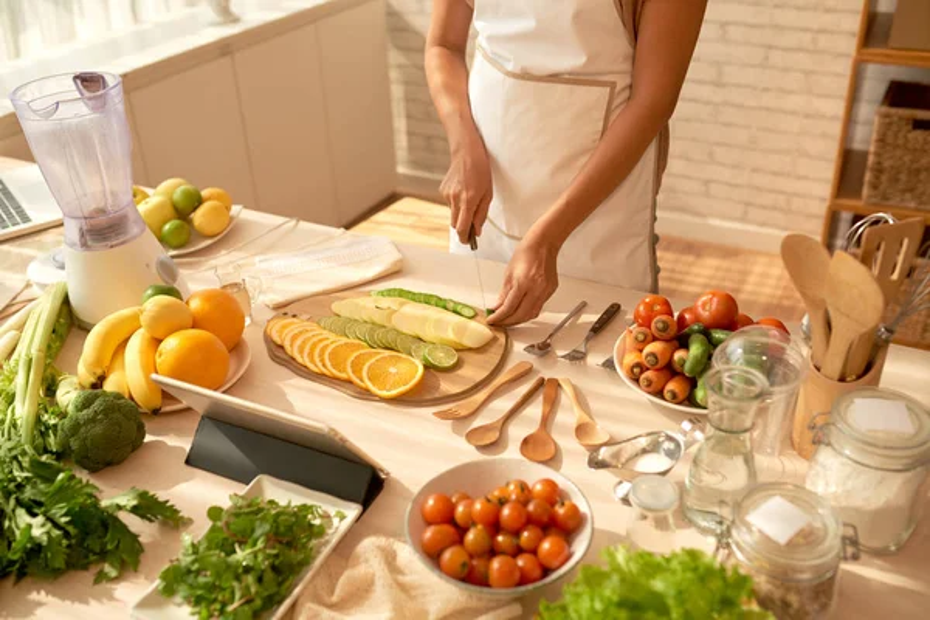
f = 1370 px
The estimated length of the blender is 0.3 m.
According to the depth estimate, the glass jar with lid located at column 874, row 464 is 1.3 m from the camera.
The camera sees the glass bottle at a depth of 1.3 m.
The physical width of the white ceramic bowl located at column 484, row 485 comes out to 0.2 m.
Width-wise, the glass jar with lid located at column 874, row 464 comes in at 0.1 m.
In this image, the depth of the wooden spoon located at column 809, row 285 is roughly 1.3 m.
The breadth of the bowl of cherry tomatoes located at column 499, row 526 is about 0.2 m.
